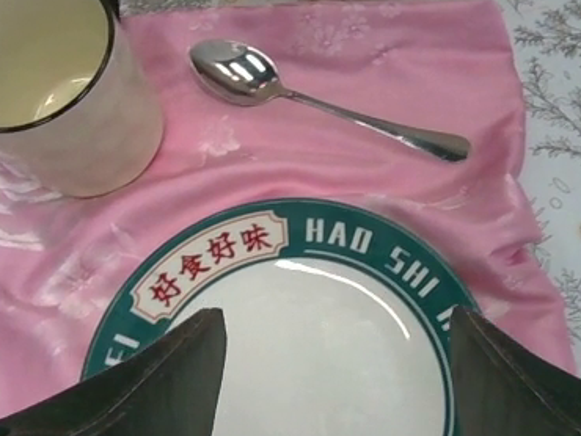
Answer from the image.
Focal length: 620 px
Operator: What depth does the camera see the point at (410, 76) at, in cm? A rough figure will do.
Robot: 36 cm
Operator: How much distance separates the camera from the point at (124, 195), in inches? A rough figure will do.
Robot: 13 in
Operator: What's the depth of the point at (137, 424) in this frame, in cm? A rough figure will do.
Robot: 9 cm
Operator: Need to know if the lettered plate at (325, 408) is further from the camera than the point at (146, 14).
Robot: nope
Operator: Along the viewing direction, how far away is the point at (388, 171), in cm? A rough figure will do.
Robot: 34 cm
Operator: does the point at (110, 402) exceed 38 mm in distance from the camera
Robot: yep
